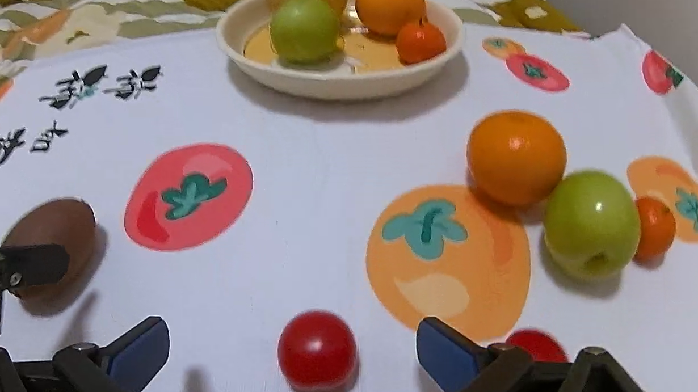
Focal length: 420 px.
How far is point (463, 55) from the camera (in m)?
0.326
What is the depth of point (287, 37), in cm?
29.0
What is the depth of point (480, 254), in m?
0.200
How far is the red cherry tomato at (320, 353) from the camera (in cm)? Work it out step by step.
True span ≈ 3.1 cm
Edges: (277, 353), (357, 353)
Apparent span = 357 − 277 = 80 px
Distance from the camera = focal length × true span ÷ apparent span = 420 × 3.1 ÷ 80 = 16.3 cm
